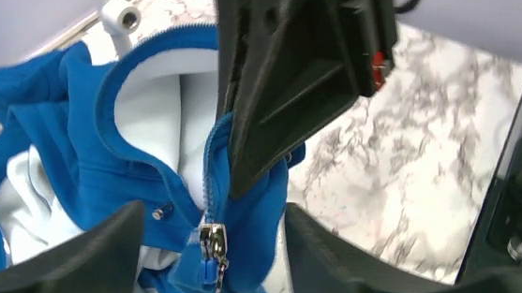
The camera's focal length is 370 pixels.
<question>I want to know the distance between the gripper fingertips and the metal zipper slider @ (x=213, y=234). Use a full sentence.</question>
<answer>The gap from the gripper tips to the metal zipper slider @ (x=213, y=234) is around 17 millimeters.</answer>
